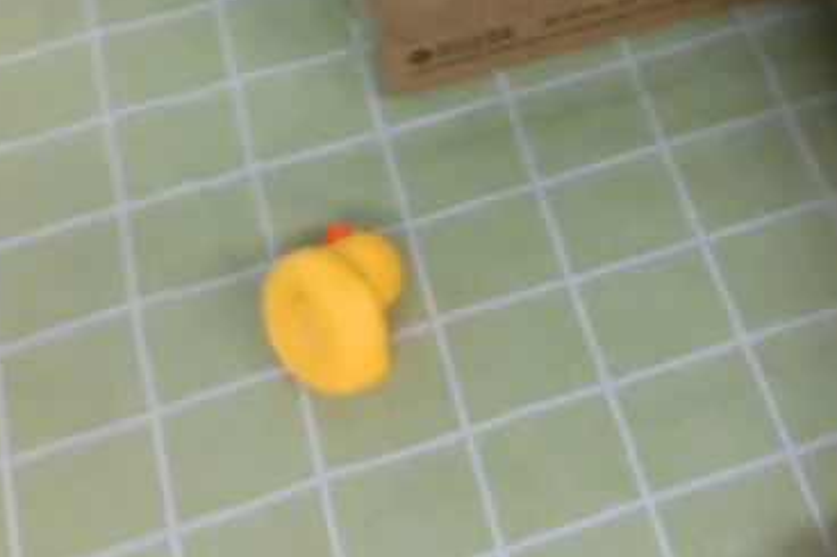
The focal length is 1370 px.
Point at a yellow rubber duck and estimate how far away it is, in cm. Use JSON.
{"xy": [326, 294], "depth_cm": 43.2}
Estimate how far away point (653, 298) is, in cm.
47.1
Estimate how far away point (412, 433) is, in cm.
44.8
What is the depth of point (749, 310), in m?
0.467
